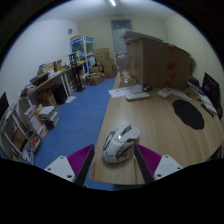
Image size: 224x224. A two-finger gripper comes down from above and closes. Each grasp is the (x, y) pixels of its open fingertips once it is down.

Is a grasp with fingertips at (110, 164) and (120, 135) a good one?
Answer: No

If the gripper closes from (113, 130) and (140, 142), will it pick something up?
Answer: Yes

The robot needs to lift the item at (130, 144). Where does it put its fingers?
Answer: [[105, 138], [135, 151]]

